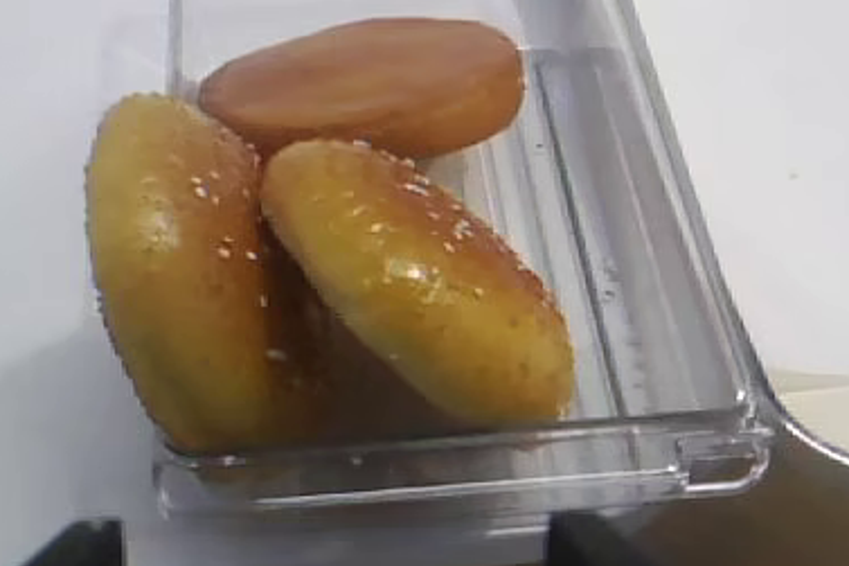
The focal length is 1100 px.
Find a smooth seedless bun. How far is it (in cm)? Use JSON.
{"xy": [361, 82], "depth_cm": 30.8}
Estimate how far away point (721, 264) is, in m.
0.323
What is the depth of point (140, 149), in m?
0.238
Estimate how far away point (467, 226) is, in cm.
24.2
